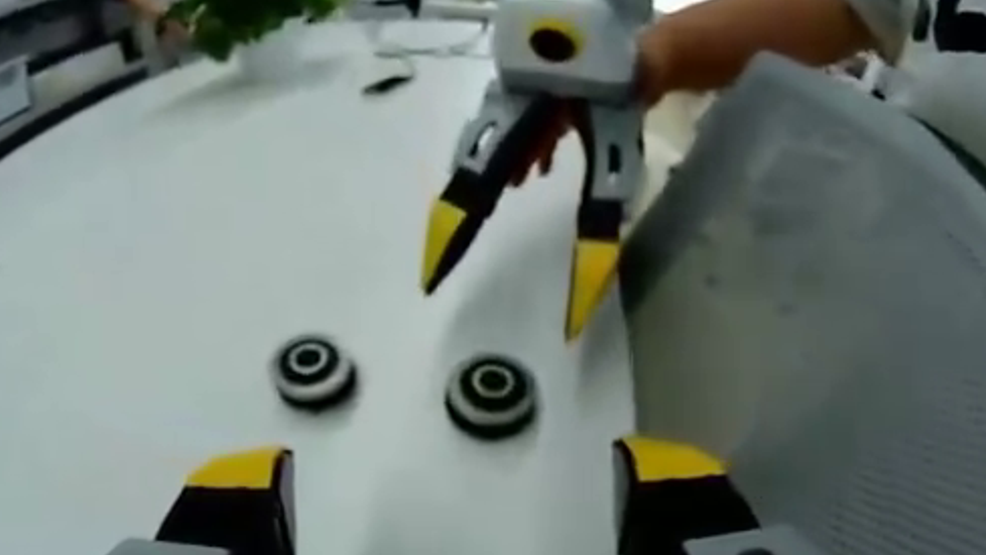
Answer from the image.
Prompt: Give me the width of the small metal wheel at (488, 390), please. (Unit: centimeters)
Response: Roughly 4.3 centimeters.

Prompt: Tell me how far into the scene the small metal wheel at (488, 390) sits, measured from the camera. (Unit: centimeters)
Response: About 19.1 centimeters from the camera.

